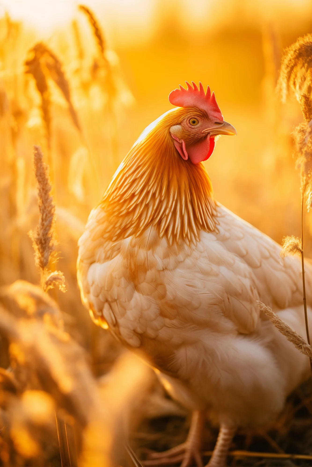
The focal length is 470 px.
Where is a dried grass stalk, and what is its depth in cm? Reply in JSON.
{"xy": [45, 225], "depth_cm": 44.3}
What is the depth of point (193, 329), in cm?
52.5
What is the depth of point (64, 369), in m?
0.38
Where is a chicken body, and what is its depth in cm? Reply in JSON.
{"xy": [193, 284], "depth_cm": 51.3}
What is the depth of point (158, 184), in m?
0.54
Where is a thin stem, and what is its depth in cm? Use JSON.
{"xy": [302, 268], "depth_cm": 45.9}
